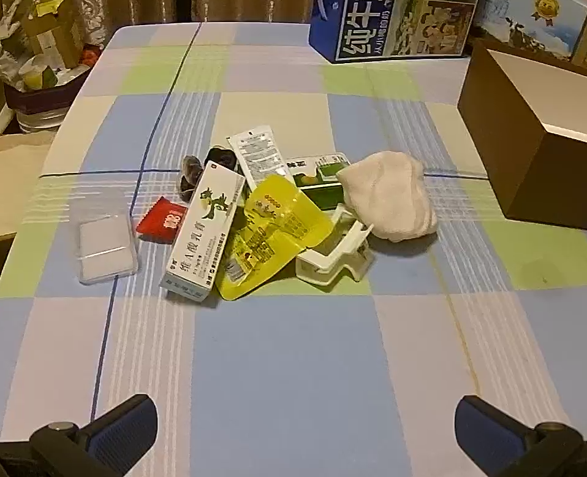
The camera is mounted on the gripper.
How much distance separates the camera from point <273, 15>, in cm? 160.2
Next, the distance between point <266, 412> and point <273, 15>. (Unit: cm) 162.4
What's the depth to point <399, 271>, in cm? 40.8
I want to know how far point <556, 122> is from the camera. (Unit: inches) 25.2
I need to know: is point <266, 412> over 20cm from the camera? Yes
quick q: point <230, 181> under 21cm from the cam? No
